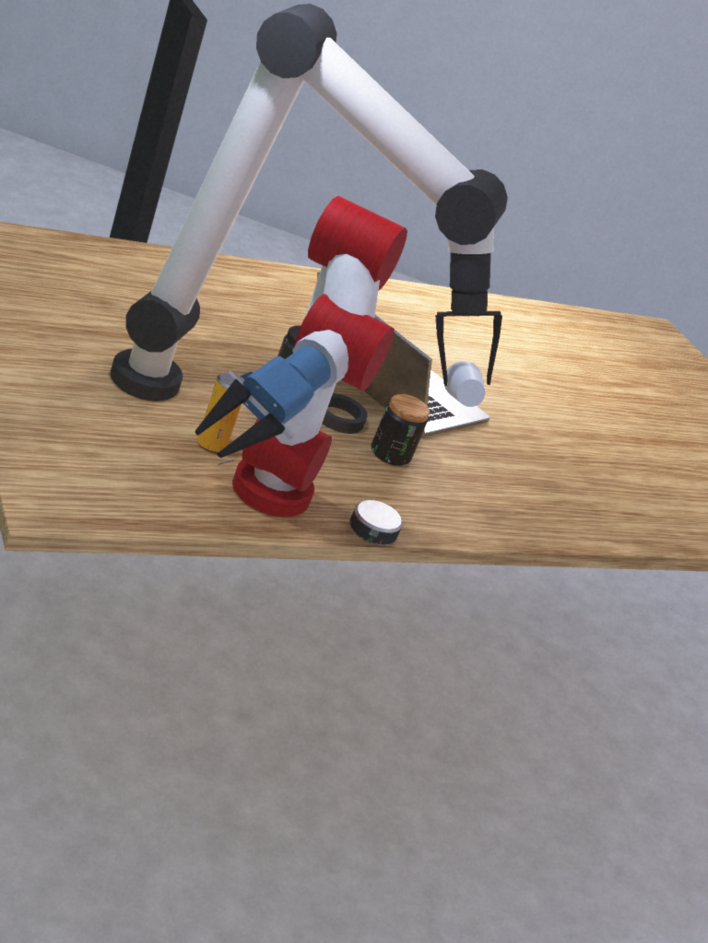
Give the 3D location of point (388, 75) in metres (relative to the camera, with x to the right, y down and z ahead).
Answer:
(0.133, -1.532, 5.024)

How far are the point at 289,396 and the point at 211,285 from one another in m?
1.065

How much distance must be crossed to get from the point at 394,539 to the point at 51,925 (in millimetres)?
956

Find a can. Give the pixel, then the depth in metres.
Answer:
(375, 522), 2.146 metres

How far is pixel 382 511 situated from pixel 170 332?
1.553ft

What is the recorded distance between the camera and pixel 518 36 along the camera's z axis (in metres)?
4.901

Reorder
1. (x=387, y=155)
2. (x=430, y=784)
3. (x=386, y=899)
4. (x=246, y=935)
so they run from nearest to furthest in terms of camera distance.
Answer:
(x=387, y=155)
(x=246, y=935)
(x=386, y=899)
(x=430, y=784)

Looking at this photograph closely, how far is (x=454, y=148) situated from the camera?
5141mm

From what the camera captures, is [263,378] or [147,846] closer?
[263,378]

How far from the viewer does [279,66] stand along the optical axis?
1.966m

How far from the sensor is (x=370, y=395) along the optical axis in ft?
8.467

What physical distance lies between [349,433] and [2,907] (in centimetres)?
106.7

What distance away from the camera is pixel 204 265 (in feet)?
7.156

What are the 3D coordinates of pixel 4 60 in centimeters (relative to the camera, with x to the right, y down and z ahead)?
(-138.5, -163.0, 515.5)

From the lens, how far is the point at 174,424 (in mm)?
2256

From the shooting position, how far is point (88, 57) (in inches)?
201.34

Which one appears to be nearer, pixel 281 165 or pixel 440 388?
pixel 440 388

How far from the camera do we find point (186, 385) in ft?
7.811
